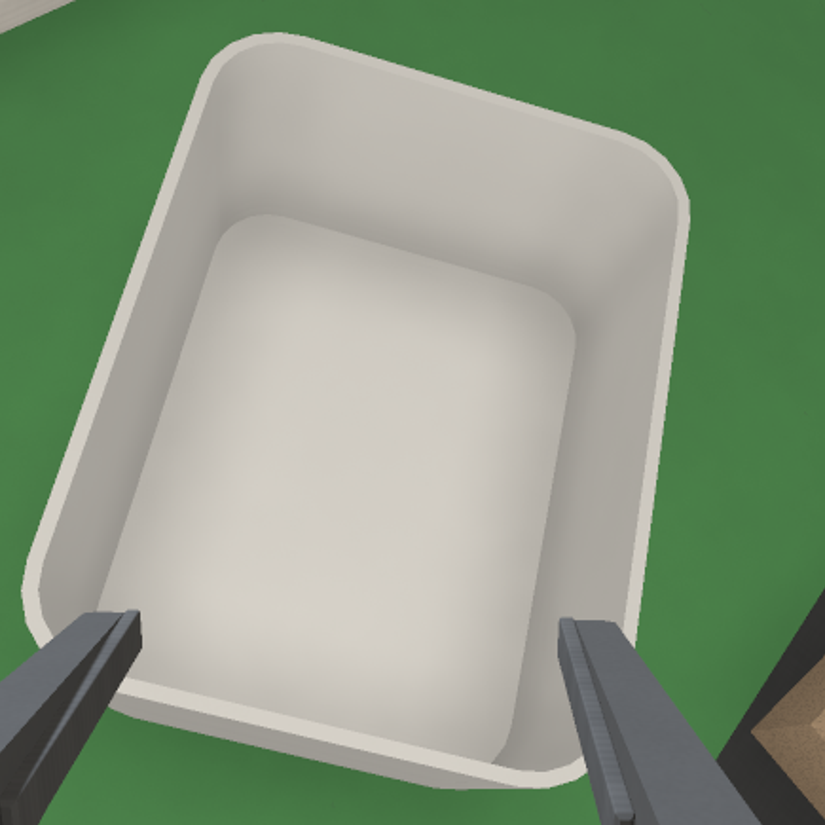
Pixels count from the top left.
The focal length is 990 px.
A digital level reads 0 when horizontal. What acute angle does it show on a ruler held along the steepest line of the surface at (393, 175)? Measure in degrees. 90°.
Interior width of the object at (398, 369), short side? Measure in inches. 5.8 in.
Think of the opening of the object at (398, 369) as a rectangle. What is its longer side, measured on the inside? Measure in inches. 7.6 in.
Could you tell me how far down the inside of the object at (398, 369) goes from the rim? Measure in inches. 3.8 in.
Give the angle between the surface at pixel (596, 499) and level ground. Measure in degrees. 90°.
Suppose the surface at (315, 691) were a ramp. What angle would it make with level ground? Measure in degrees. 0°.
